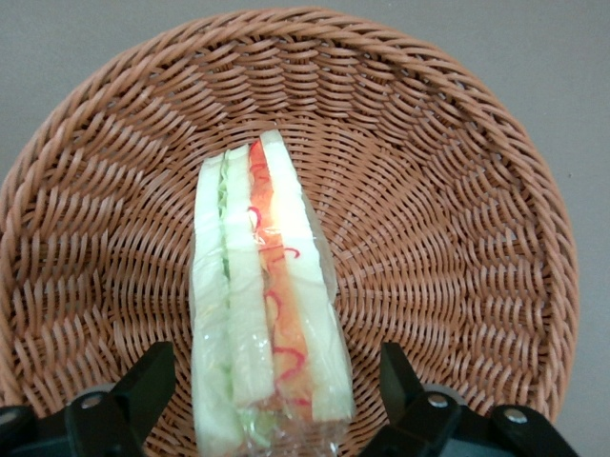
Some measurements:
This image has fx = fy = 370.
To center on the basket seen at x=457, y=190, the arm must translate right.
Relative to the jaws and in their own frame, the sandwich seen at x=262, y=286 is 0.4 cm left, 3.8 cm up and 2.5 cm back.
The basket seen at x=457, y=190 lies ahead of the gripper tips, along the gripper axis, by 6.4 cm.
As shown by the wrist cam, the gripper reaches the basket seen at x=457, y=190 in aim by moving up.
